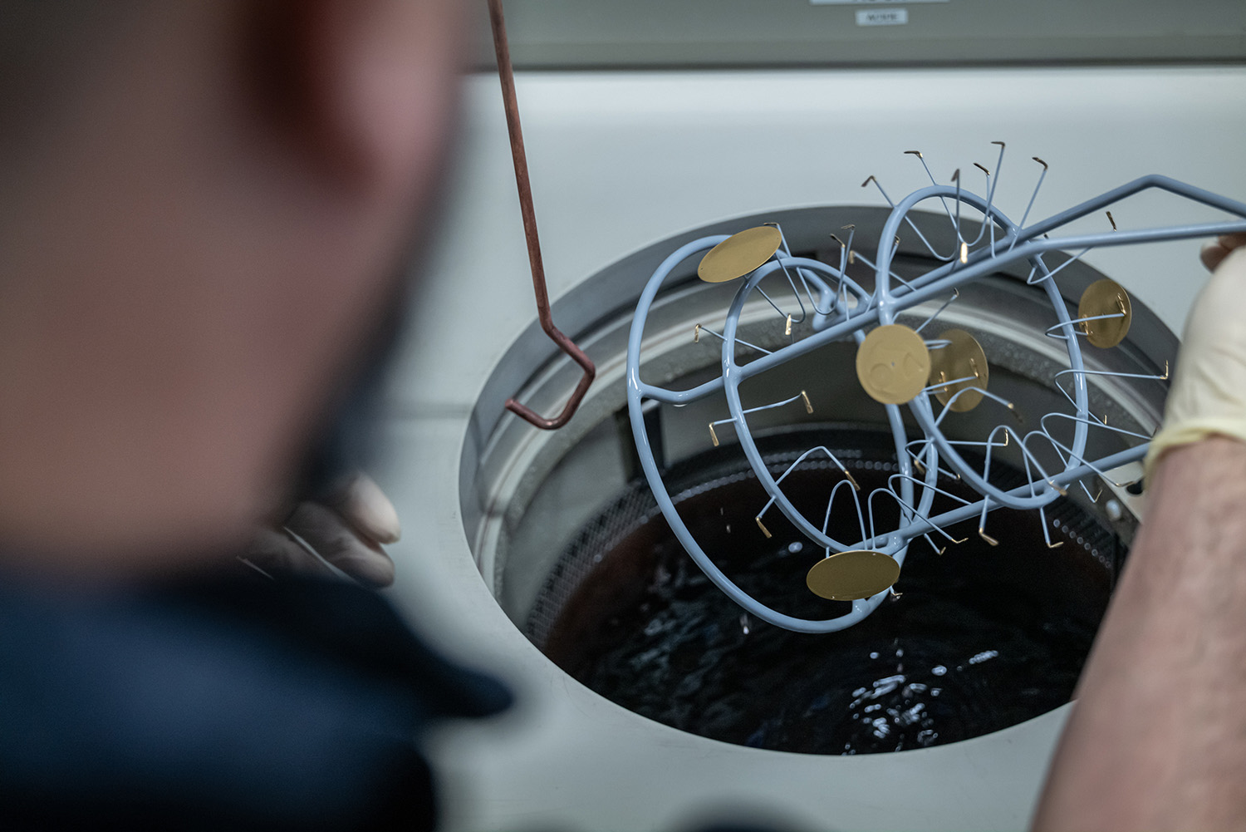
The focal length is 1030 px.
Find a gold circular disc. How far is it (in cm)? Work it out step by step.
Location: (852, 575)
Edge pixels: (805, 582), (899, 568)
Apparent span = sqrt((899 - 805)**2 + (582 - 568)**2) = 95 px
True span ~ 4.8 cm
Depth = focal length * true span / apparent span = 1030 * 4.8 / 95 = 52.0 cm
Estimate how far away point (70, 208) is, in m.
0.348
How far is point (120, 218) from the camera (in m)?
0.352
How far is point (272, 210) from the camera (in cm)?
37.4
